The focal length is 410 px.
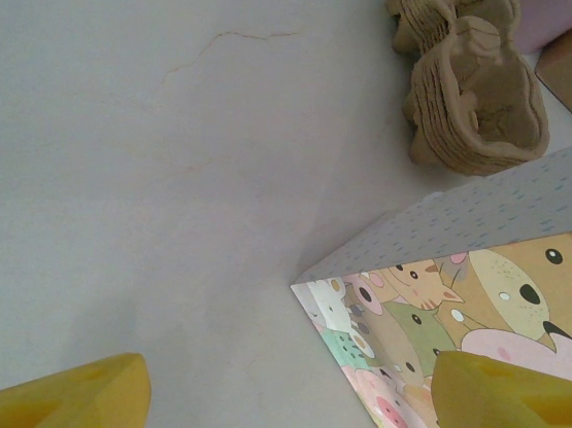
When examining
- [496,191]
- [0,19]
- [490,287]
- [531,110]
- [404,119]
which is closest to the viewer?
[490,287]

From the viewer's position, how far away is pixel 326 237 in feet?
1.00

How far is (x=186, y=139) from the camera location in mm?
281

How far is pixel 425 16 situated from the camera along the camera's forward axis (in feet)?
1.05

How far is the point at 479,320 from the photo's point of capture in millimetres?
153

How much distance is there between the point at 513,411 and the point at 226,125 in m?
0.26

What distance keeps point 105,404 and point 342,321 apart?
7.51 inches

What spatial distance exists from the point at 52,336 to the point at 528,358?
232mm

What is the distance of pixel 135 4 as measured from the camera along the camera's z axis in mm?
289

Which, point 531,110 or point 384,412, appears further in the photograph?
point 531,110

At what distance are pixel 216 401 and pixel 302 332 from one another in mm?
72

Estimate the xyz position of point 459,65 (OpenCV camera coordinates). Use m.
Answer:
(0.139, -0.119, 0.325)

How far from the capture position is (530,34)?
0.43 m

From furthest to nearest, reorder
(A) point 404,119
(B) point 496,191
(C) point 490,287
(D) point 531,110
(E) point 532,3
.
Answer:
1. (E) point 532,3
2. (A) point 404,119
3. (D) point 531,110
4. (B) point 496,191
5. (C) point 490,287

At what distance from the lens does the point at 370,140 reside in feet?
1.13

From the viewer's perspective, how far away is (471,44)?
1.027 ft

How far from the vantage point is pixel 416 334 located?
0.19 metres

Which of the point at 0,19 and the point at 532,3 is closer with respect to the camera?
the point at 0,19

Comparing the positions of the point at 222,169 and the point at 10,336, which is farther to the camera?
the point at 222,169

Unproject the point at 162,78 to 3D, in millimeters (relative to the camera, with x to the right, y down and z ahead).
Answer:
(-87, -95, 284)

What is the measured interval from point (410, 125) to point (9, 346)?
338 millimetres

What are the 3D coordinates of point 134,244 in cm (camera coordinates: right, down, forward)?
(-9.4, 1.9, 25.1)

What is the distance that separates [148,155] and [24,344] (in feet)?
0.43
